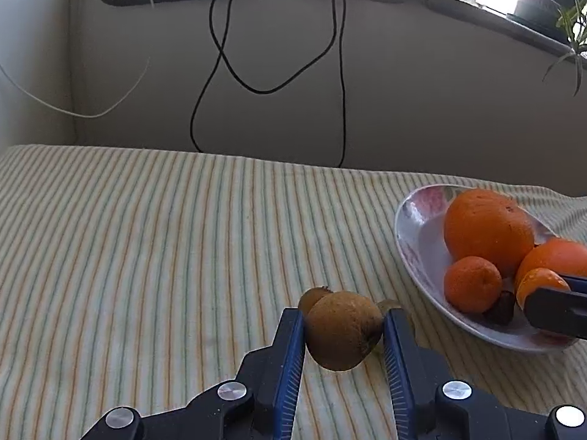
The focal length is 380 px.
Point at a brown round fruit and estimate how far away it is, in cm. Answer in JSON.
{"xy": [343, 328], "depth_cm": 11.0}
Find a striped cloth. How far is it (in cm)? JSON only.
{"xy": [88, 281], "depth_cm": 19.8}
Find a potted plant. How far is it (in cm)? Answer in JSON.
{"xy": [567, 2], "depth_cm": 45.1}
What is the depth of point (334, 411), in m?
0.179
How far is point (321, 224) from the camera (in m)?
0.297
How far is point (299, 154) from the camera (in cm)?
57.0
